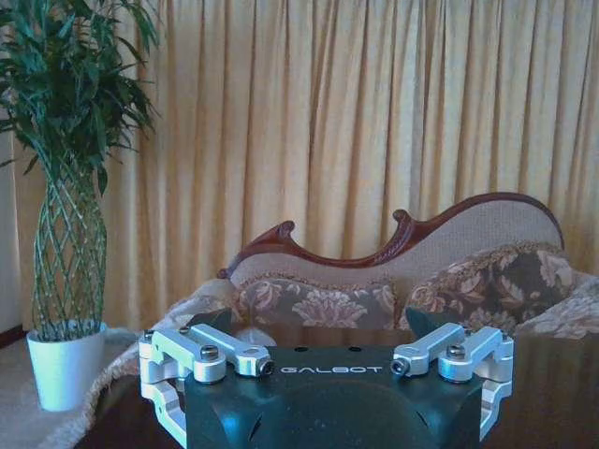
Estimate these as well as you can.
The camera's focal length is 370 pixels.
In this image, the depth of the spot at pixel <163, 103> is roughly 89.8 in.
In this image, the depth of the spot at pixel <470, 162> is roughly 91.5 in.
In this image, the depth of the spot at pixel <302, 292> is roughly 62.3 in.
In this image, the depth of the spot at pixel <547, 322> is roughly 52.8 in.
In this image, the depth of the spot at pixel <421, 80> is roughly 88.2 in.
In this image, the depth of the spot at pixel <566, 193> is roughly 91.3 in.
